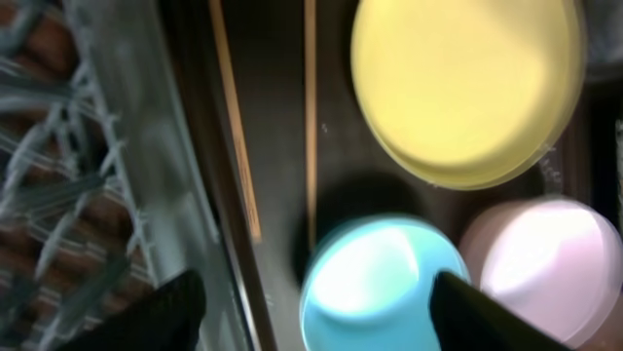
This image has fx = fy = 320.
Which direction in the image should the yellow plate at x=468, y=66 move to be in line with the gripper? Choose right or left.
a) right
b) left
b
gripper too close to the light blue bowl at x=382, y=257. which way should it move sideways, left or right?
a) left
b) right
a
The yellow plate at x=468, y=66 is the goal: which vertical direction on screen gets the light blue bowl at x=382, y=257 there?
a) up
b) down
a
